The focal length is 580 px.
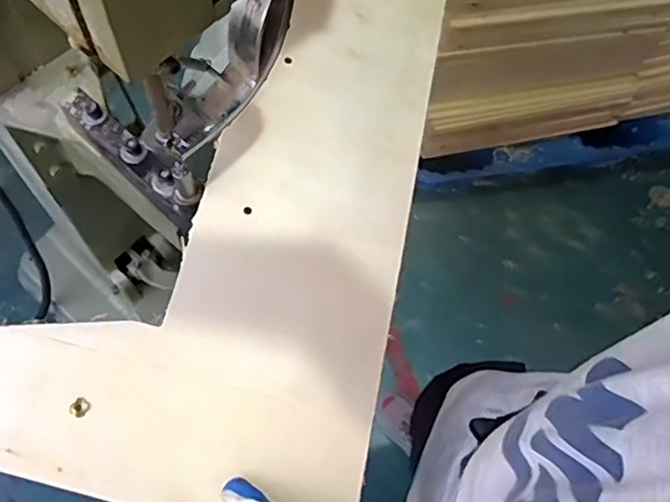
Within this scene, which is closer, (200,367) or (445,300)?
(200,367)

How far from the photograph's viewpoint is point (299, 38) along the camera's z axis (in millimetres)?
683

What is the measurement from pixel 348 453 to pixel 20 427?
30.1 cm

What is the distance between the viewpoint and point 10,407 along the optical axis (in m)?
0.514

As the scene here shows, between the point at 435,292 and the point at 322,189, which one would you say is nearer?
the point at 322,189

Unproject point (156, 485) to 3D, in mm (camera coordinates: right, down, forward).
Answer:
(-163, 213, 529)

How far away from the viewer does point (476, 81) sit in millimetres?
1356

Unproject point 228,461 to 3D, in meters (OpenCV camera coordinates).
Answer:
(-0.101, 0.196, 0.551)

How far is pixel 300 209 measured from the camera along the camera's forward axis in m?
0.629

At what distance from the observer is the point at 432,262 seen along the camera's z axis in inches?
63.85

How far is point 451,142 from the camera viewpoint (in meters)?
1.564

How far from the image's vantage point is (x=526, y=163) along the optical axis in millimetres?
1653

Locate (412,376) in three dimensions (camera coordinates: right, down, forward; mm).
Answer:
(180, 298, 1461)

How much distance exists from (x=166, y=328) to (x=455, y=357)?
1060 millimetres

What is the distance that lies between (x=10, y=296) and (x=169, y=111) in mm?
1235

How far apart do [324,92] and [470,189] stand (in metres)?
1.101

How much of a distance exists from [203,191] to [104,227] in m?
0.782

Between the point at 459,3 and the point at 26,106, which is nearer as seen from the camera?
the point at 26,106

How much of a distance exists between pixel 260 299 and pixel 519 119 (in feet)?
3.799

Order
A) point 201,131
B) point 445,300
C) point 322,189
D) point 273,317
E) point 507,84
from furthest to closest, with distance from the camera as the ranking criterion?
1. point 445,300
2. point 507,84
3. point 322,189
4. point 273,317
5. point 201,131

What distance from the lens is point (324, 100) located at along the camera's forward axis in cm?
67.1

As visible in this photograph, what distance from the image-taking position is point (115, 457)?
52.7cm

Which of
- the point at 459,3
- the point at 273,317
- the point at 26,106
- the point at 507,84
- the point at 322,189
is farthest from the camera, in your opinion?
the point at 507,84
